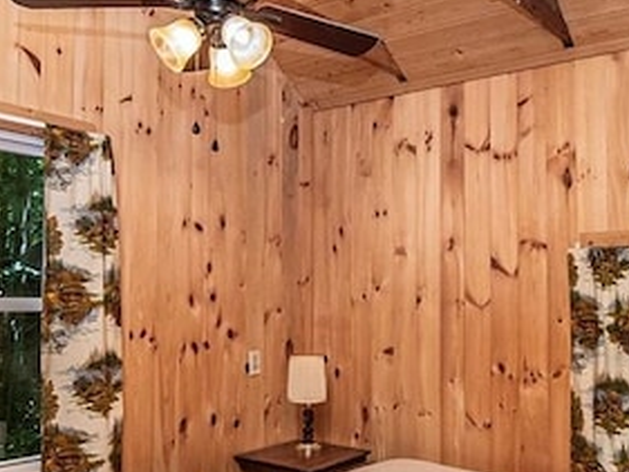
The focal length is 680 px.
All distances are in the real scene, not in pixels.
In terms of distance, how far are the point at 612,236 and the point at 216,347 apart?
6.35 ft

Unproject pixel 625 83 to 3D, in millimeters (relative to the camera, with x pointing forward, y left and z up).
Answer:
(2880, -1344, 653)

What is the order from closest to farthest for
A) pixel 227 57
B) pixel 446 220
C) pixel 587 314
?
pixel 227 57, pixel 587 314, pixel 446 220

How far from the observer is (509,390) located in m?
3.07

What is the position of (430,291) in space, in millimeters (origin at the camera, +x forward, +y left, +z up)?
(3422, -601, -289)

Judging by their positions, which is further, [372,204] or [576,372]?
[372,204]

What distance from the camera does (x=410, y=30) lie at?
3295 millimetres

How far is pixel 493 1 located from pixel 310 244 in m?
1.63

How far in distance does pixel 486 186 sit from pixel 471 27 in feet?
2.35

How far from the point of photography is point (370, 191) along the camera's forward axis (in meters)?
3.73

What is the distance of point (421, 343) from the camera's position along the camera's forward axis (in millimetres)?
3424

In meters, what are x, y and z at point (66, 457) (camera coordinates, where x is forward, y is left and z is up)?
(2.67, 0.94, -0.86)

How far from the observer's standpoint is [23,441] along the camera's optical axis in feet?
9.06

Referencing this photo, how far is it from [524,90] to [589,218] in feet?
2.29

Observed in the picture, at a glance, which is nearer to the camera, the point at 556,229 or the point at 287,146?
the point at 556,229

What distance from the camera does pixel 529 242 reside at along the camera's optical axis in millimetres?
3108

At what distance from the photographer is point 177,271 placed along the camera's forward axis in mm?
3265

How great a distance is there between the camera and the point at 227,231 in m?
3.52

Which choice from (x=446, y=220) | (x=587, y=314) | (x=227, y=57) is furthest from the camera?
(x=446, y=220)

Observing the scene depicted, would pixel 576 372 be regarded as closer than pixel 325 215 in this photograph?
Yes

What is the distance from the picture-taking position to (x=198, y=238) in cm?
337

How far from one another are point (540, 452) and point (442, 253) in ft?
3.58

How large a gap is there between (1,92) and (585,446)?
105 inches
